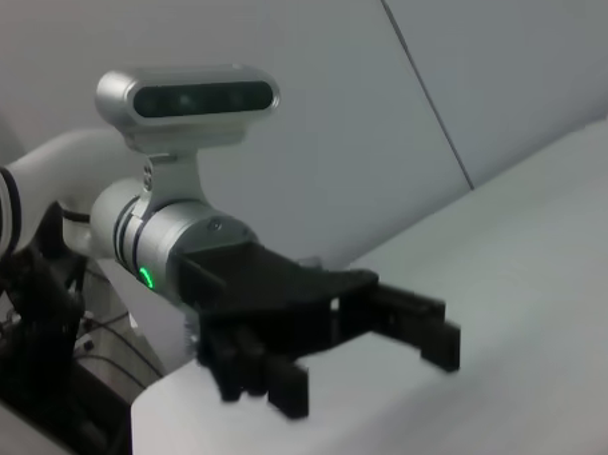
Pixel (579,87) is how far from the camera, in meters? 0.914
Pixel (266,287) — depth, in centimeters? 41.3
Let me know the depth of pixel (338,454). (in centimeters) 56.5
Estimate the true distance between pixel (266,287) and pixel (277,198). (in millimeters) 469
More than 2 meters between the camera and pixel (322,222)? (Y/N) N
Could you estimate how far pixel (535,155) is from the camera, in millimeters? 897
